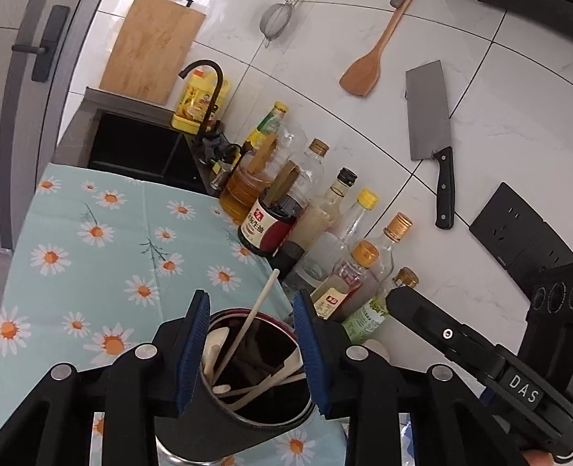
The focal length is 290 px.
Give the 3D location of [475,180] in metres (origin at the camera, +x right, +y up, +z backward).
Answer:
(0.289, 0.077, -0.368)

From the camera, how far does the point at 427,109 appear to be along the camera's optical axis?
0.423 meters

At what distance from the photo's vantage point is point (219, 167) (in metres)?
0.784

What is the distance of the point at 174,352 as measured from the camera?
3.11 inches

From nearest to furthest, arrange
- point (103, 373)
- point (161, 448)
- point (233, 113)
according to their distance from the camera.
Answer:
point (103, 373) < point (161, 448) < point (233, 113)

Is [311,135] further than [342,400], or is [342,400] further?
[311,135]

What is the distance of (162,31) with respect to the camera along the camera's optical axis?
718 mm

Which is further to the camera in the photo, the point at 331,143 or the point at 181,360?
the point at 331,143

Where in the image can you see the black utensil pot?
(247, 400)

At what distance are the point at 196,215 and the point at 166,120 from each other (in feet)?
1.797

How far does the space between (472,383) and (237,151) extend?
2.573ft

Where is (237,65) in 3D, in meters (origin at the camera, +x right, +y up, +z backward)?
(-0.170, 0.626, -0.941)

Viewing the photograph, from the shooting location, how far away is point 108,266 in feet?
1.206

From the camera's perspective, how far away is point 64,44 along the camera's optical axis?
58.9cm

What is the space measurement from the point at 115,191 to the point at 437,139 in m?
0.598

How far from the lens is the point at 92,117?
0.679 meters

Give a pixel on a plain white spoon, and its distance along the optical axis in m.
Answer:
(215, 345), 0.187 m

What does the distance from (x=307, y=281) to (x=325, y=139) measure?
0.314m

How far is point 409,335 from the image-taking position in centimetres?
41.9
